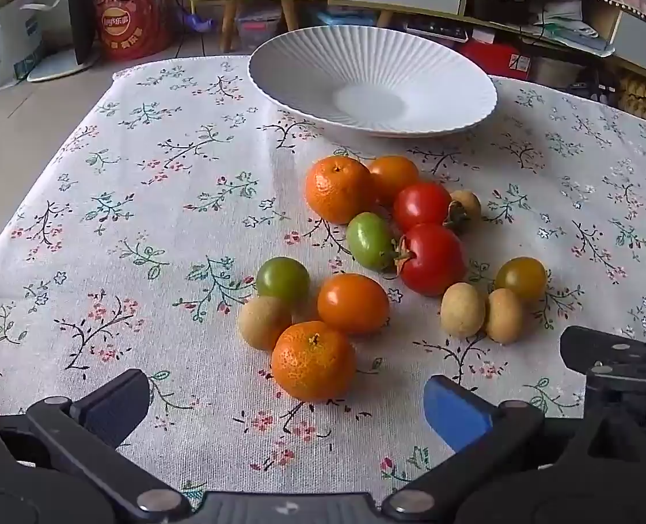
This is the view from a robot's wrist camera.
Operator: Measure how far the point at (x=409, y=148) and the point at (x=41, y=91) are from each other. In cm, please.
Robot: Approx. 126.2 centimeters.
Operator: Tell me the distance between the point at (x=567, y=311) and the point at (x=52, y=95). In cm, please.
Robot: Approx. 134.7 centimeters.
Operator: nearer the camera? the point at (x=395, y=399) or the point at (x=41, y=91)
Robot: The point at (x=395, y=399).
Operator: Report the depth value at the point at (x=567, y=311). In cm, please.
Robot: Approx. 23.0 centimeters.
